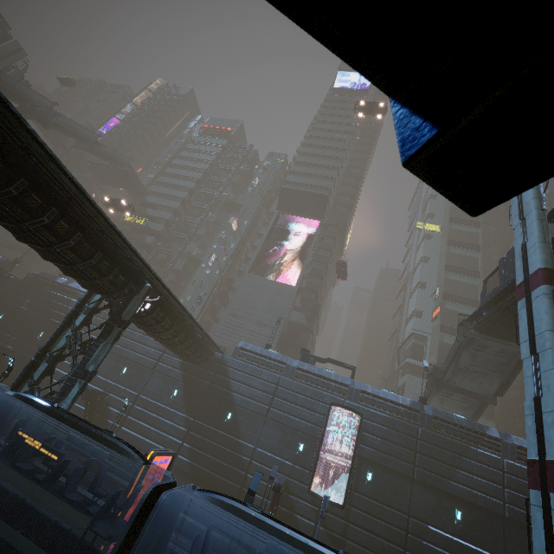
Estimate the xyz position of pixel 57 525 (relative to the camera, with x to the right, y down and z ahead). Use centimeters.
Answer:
(-742, 839, 937)

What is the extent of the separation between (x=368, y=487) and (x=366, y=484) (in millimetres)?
231

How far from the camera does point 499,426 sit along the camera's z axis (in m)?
48.5

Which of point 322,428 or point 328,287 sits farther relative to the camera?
point 328,287

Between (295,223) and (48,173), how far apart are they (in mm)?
62014

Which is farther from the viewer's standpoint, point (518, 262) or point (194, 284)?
point (194, 284)

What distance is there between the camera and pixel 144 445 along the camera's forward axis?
23688 mm

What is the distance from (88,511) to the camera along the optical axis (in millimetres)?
7816

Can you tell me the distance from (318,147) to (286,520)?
58.3m

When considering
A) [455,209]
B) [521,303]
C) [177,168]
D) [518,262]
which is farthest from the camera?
[177,168]

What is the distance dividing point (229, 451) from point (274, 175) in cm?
5253

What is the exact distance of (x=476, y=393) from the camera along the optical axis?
1041 inches

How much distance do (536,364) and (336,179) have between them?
45557 mm

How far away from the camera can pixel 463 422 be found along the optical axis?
75.3 ft

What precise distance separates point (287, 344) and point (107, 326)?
30307 mm

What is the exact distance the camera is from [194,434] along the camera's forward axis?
934 inches

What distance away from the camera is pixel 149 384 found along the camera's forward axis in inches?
1046

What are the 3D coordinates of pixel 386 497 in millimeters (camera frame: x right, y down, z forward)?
(8116, 16329, 20531)

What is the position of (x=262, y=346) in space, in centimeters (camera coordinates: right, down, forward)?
(-200, 975, 3875)

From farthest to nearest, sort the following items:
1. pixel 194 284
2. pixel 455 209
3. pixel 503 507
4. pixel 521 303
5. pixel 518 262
1. pixel 455 209
2. pixel 194 284
3. pixel 503 507
4. pixel 518 262
5. pixel 521 303

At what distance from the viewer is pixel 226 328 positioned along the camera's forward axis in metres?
40.7

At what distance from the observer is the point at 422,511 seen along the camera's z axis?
19.9m

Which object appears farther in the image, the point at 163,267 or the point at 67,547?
the point at 163,267
